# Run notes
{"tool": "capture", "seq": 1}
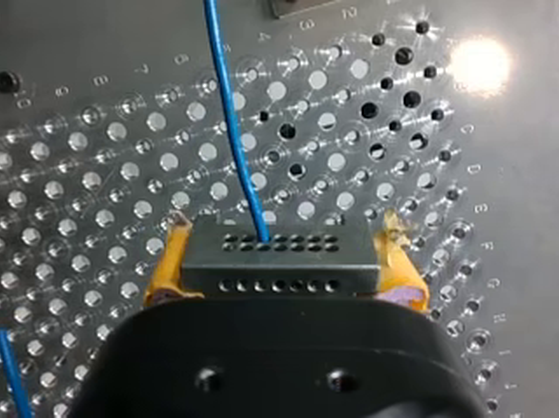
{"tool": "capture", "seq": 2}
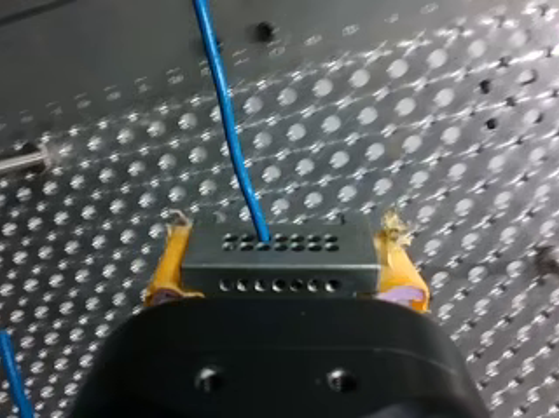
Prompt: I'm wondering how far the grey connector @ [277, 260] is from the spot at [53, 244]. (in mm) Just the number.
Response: 269

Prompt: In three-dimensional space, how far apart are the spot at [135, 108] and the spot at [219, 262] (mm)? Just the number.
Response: 215

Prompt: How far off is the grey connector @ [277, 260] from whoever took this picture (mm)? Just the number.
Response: 114

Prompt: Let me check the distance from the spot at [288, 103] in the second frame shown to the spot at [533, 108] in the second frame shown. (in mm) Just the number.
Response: 126

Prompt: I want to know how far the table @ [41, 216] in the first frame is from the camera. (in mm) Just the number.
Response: 268

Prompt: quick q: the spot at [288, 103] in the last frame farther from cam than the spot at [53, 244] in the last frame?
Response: no

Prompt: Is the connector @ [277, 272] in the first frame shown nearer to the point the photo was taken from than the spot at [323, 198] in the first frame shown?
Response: yes

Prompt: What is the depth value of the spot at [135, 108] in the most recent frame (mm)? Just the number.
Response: 306

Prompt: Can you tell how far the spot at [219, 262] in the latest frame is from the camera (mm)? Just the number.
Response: 115

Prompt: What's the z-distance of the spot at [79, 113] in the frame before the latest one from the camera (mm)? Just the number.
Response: 255

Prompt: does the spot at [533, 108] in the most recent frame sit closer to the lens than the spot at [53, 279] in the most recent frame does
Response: yes

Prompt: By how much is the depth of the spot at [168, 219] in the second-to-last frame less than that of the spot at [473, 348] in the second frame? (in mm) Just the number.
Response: 40

